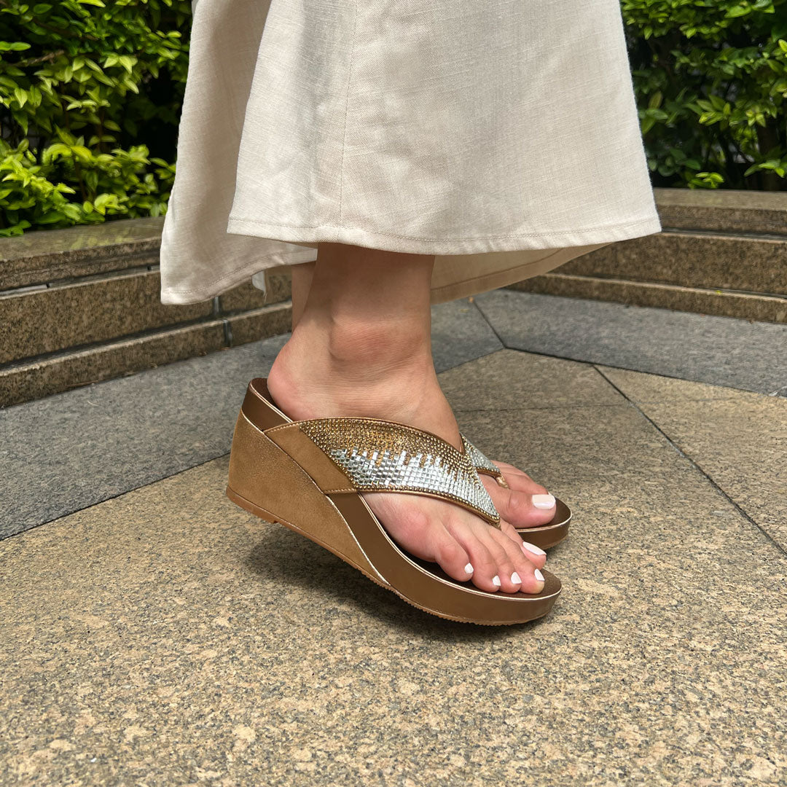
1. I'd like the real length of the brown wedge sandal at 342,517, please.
In the real world, the longest dimension of the brown wedge sandal at 342,517 is about 23.3 centimeters.
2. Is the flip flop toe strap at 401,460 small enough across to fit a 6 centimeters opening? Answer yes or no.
Yes.
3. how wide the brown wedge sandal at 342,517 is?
The span of the brown wedge sandal at 342,517 from edge to edge is 9.5 centimeters.
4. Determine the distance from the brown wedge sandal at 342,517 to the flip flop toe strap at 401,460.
The flip flop toe strap at 401,460 lies at a distance from the brown wedge sandal at 342,517 of about 5.2 centimeters.
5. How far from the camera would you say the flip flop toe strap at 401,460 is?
As far as I can tell, the flip flop toe strap at 401,460 is 77.4 centimeters from the camera.
